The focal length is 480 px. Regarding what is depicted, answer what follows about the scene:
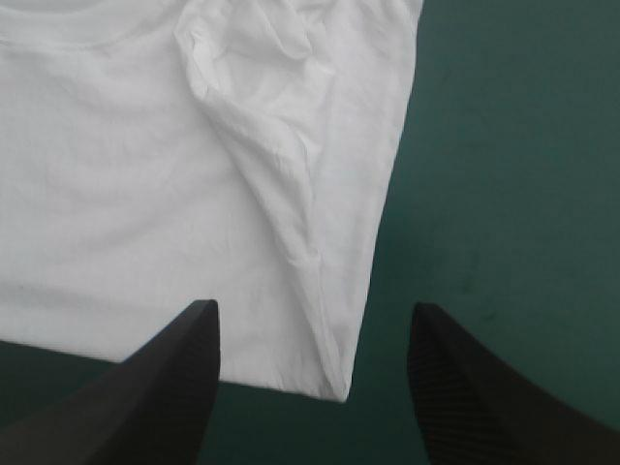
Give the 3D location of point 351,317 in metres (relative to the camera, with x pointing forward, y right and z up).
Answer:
(0.287, 0.025, -0.064)

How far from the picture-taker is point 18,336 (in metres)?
0.313

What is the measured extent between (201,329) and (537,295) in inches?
9.32

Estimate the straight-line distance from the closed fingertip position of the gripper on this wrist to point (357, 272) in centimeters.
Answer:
16.5

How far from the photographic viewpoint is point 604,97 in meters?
0.271

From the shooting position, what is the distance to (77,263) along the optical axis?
1.002 feet

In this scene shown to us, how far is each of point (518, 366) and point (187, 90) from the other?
25.7 cm

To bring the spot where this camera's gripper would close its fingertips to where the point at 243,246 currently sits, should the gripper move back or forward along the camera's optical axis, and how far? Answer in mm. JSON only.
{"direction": "forward", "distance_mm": 170}

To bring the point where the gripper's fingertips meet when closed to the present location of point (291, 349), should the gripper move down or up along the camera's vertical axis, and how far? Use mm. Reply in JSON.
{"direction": "down", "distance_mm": 53}

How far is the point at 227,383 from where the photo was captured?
0.989 ft

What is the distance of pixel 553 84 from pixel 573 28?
0.033m

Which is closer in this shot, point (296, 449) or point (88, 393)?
point (88, 393)

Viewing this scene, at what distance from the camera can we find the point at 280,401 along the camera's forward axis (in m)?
0.299

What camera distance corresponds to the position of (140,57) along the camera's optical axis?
0.295 m

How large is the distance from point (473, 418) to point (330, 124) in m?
0.218

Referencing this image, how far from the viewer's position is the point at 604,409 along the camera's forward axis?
0.278 m

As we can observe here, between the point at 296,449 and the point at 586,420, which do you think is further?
the point at 296,449

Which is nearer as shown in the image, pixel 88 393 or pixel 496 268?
pixel 88 393

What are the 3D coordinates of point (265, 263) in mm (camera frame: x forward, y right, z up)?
(291, -26, -32)

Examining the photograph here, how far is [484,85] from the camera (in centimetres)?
27.8

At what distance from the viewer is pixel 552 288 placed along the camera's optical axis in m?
0.279

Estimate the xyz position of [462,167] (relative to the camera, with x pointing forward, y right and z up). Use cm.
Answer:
(28.1, 9.0, 2.5)

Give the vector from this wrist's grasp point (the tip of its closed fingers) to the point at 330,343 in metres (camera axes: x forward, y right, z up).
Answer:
(0.159, 0.012, -0.046)

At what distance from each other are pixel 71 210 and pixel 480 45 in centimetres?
26.7

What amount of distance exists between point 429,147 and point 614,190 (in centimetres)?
10.5
